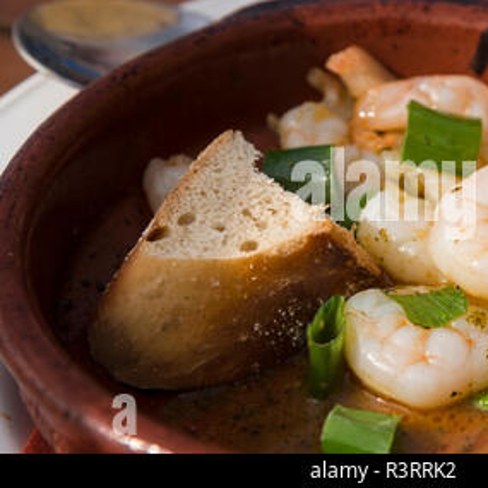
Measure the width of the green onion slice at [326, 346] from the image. Roughly 0.007 meters.
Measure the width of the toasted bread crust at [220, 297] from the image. Roughly 0.038 meters.
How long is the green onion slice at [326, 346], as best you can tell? Roughly 0.019 meters.
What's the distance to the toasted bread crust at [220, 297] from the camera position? Roughly 0.281 meters.
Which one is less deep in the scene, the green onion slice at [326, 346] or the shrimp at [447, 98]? The green onion slice.
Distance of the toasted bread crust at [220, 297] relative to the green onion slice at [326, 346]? Roughly 0.022 meters.
